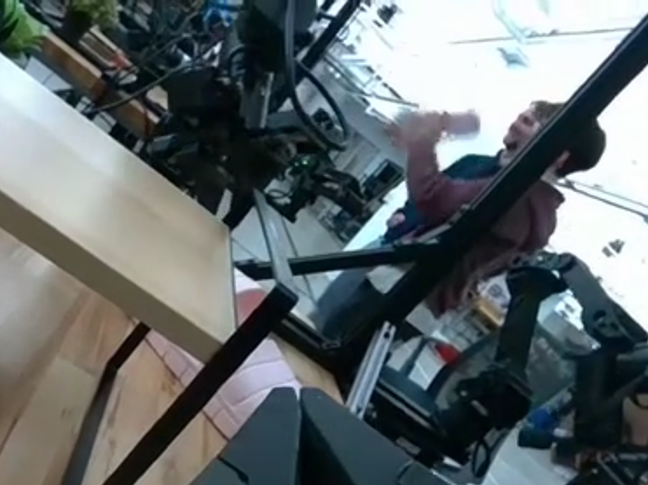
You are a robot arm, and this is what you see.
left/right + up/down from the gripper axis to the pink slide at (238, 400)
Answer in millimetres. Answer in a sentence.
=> The in-plane displacement from the gripper axis to the pink slide at (238, 400) amounts to 28 mm left and 203 mm down.
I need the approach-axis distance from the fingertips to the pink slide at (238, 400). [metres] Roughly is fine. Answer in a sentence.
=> The approach depth from the fingertips to the pink slide at (238, 400) is about 0.39 m.
